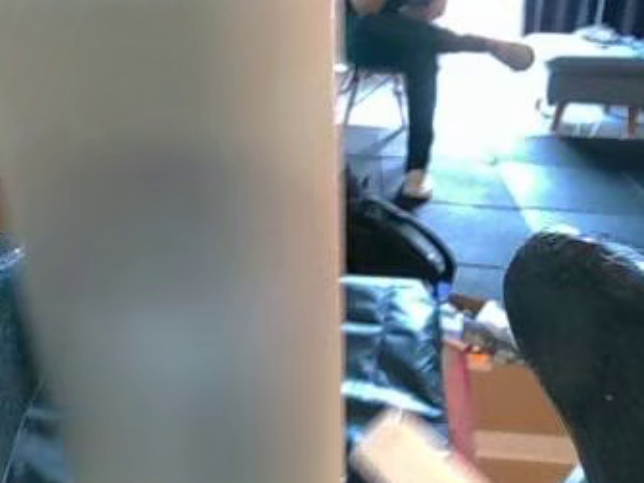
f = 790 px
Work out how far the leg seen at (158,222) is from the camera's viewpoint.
about 6.8 centimeters
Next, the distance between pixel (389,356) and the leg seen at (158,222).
about 57.1 centimeters
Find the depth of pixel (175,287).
about 7.1 centimeters
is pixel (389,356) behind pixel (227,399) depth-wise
yes
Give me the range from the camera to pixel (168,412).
about 7.8 centimeters
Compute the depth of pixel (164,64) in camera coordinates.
about 6.2 centimeters
